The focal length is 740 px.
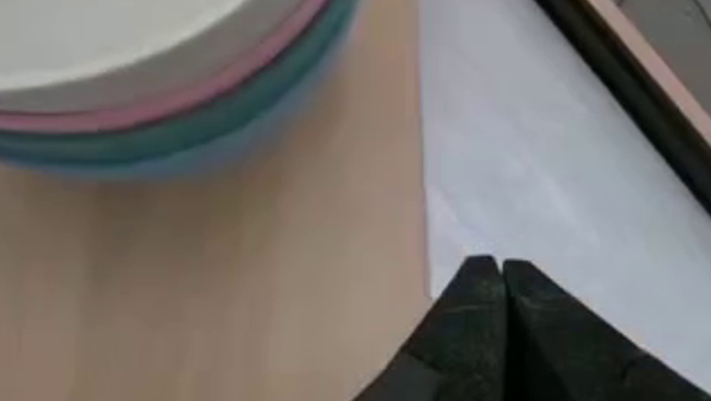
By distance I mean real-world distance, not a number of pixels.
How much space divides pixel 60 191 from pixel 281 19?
0.153 meters

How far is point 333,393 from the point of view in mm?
257

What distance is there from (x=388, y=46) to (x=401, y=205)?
0.072 metres

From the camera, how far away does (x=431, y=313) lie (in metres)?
0.084

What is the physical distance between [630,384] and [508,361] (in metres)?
0.019

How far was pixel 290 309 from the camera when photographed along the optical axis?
269mm

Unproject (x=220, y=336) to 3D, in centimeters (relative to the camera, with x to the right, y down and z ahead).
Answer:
(-4.7, 4.8, 26.6)

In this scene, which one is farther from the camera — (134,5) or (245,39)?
(134,5)

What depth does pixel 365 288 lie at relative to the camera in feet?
0.889

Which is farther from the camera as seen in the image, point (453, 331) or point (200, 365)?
point (200, 365)

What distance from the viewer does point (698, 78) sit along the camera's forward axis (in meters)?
1.450

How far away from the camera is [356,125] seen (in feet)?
0.967

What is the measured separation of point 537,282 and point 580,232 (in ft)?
1.183

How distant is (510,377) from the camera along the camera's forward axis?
0.276 ft

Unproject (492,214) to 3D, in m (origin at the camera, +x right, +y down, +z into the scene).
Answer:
(0.085, 0.008, 0.437)

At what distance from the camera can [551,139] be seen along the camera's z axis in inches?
17.84

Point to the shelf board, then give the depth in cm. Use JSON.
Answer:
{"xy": [379, 275], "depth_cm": 27.3}

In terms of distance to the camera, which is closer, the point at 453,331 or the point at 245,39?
the point at 453,331
